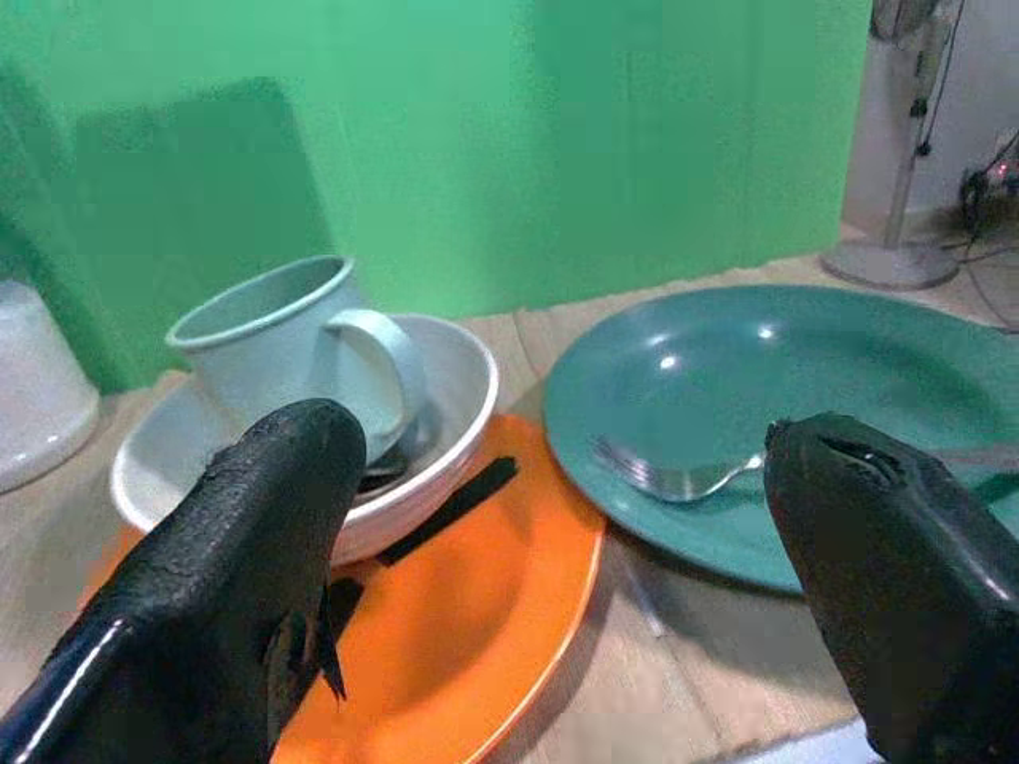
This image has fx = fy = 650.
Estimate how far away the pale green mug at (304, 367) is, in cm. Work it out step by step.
Actual size ~ 7.1 cm
Edges: (230, 423), (380, 312)
Size in pixels = sqrt((380 - 230)**2 + (423 - 312)**2) = 187 px
Depth = focal length * actual size / size in pixels = 650 * 7.1 / 187 = 24.7 cm
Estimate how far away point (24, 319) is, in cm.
36.7
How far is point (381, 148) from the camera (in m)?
0.39
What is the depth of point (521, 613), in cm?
24.7
